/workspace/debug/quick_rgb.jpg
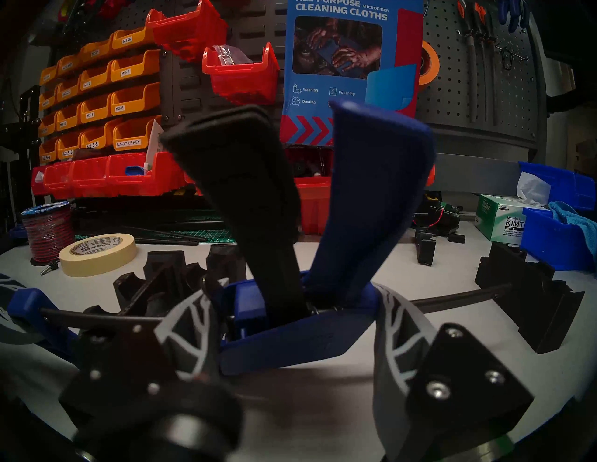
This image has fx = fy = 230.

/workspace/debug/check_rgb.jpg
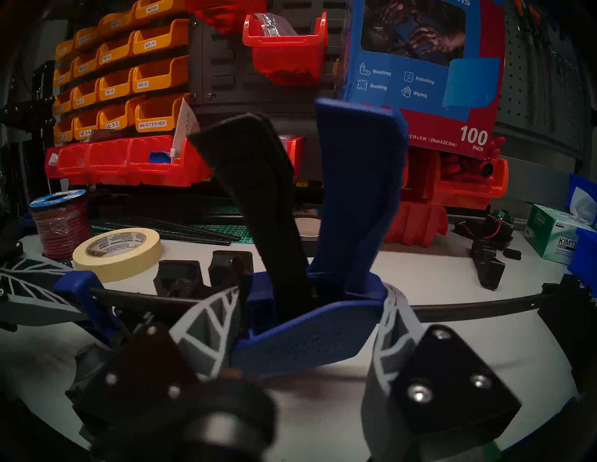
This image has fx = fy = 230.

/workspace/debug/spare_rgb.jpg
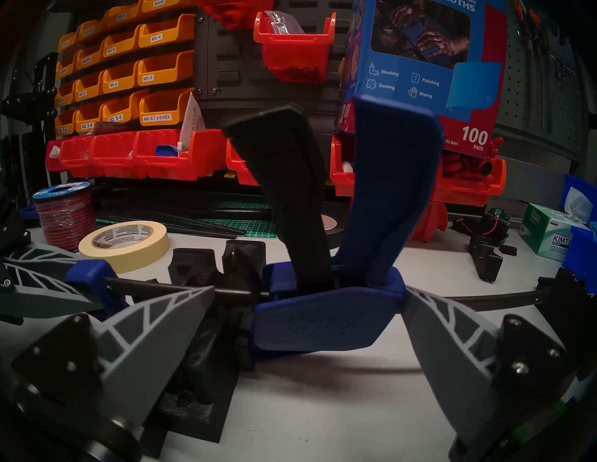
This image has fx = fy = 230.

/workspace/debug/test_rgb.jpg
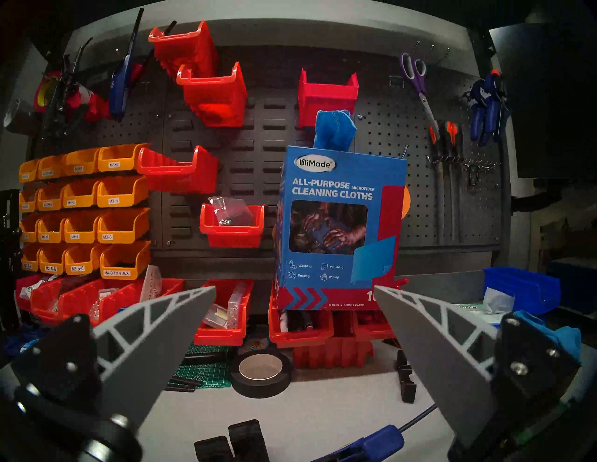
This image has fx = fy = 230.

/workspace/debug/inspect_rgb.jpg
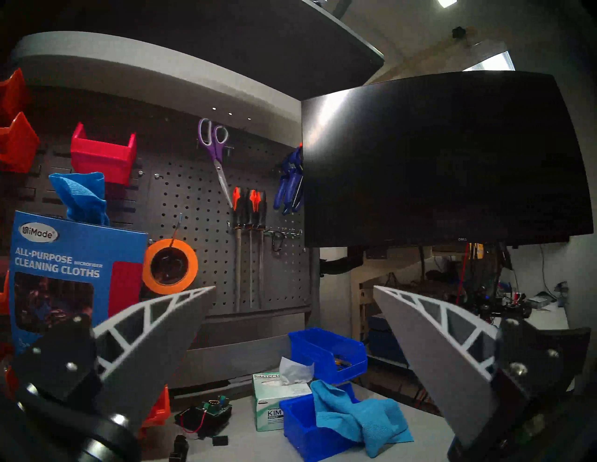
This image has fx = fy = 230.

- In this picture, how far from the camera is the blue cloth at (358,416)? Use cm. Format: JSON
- {"value_cm": 34.4}
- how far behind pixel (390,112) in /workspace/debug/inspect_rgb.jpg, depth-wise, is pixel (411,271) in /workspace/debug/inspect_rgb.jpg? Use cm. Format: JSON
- {"value_cm": 80.9}
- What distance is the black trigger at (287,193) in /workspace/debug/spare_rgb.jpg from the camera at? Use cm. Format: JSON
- {"value_cm": 8.6}
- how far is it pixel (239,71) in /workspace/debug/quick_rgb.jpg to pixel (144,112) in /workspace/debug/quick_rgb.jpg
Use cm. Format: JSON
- {"value_cm": 31.4}
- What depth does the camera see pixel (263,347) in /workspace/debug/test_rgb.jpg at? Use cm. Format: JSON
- {"value_cm": 46.9}
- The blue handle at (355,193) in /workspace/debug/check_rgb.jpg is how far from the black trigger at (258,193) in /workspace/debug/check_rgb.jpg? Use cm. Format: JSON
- {"value_cm": 3.8}
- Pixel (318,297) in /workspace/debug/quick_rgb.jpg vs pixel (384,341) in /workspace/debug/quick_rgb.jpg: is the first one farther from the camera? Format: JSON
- {"value": true}
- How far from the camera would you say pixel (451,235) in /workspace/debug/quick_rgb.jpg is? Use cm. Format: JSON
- {"value_cm": 39.8}
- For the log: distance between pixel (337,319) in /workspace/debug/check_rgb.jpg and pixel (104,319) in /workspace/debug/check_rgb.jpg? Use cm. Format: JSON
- {"value_cm": 14.9}
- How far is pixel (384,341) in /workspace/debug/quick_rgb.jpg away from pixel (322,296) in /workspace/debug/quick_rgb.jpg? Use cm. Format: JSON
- {"value_cm": 3.3}
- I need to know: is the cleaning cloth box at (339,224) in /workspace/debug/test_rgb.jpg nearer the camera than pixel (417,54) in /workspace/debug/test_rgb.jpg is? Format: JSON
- {"value": true}
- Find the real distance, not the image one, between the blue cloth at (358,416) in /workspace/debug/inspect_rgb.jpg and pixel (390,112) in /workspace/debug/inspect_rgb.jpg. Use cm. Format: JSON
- {"value_cm": 57.7}
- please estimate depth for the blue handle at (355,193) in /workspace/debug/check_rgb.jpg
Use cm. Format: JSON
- {"value_cm": 8.6}
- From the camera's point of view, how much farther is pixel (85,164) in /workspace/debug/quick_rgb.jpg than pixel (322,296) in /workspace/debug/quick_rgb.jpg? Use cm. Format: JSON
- {"value_cm": 27.0}
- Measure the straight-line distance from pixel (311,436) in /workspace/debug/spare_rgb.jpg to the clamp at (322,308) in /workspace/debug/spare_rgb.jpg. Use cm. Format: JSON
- {"value_cm": 8.1}
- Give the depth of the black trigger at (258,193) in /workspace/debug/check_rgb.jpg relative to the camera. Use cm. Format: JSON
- {"value_cm": 8.9}
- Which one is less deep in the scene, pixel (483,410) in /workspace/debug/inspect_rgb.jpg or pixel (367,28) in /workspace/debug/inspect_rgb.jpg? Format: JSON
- {"value": "pixel (483,410) in /workspace/debug/inspect_rgb.jpg"}
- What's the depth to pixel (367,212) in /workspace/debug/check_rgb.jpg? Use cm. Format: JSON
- {"value_cm": 9.1}
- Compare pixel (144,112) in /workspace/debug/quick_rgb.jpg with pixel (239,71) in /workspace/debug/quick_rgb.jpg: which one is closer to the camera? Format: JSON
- {"value": "pixel (239,71) in /workspace/debug/quick_rgb.jpg"}
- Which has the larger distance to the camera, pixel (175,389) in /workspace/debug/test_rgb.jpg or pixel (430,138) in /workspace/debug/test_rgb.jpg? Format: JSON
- {"value": "pixel (430,138) in /workspace/debug/test_rgb.jpg"}
